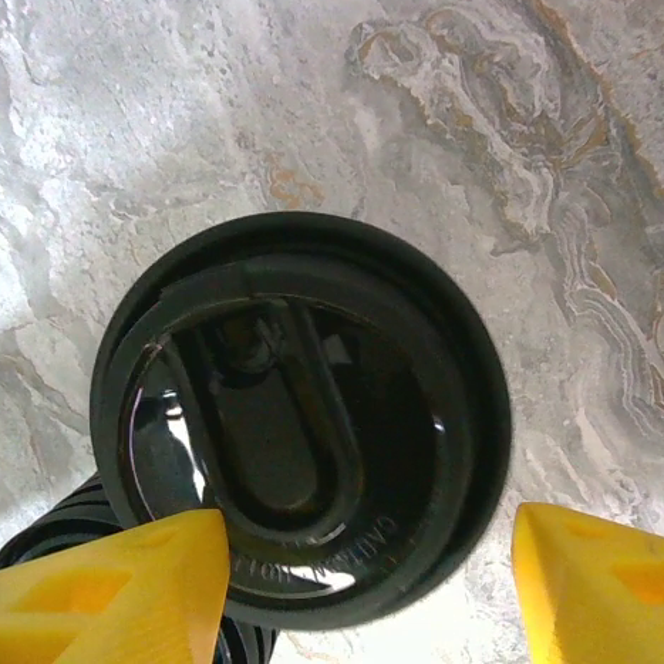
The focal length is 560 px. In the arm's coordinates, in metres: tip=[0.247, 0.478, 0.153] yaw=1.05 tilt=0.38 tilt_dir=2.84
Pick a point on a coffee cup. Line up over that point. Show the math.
Coffee cup: at (299, 417)
Going straight down, the gripper lands at: (374, 511)
Error right in the picture ≈ -0.014 m
Error up in the picture ≈ 0.018 m
Picture right, in the arm's axes = (cos(yaw), sin(yaw)) = (cos(1.05), sin(1.05)) = (0.498, 0.867)
Picture up, in the arm's axes = (-sin(yaw), cos(yaw)) = (-0.867, 0.498)
Move = error right · picture right + error up · picture up = -0.014 · (0.498, 0.867) + 0.018 · (-0.867, 0.498) = (-0.023, -0.003) m
New position = tip + move = (0.247, 0.478) + (-0.023, -0.003) = (0.224, 0.475) m
Distance to move = √((-0.023)² + (-0.003)²) = 0.023 m
Already lined up (within 0.02 m)? 0.023 ≥ 0.02, so no
